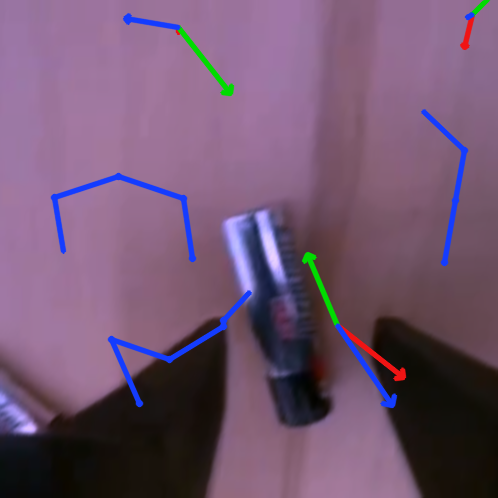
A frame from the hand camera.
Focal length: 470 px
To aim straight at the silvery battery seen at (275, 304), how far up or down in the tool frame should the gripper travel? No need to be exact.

up: 0.02 meters

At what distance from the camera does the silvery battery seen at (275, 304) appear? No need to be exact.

0.09 meters

